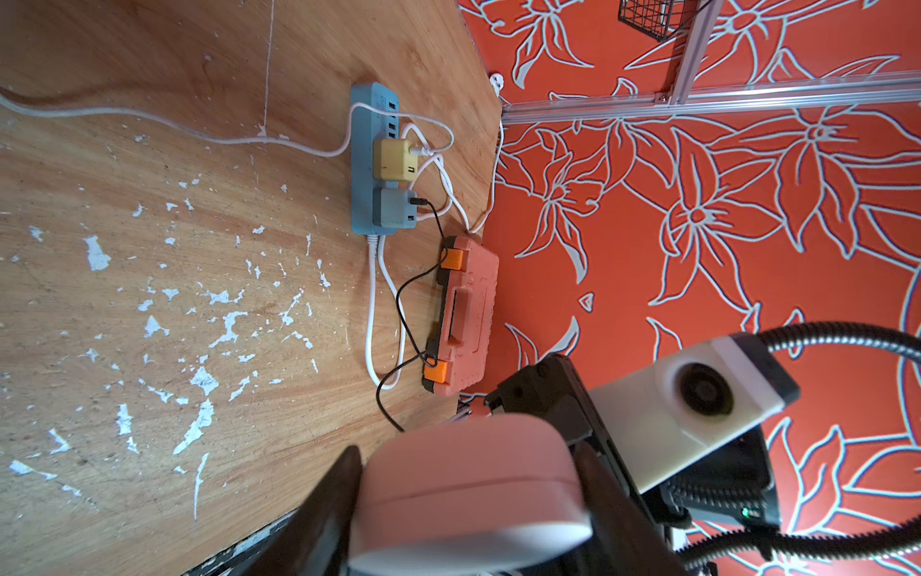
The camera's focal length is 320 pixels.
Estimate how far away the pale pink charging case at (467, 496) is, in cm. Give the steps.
Real size ≈ 5.1 cm
Endpoints: (354, 512), (578, 481)
Apparent size = √((578 - 354)² + (512 - 481)²) = 226 px
Distance from the camera = focal length · real size / apparent size = 320 · 5.1 / 226 = 7.2 cm
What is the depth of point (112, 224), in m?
0.202
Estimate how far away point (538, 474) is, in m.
0.070
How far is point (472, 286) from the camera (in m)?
0.608
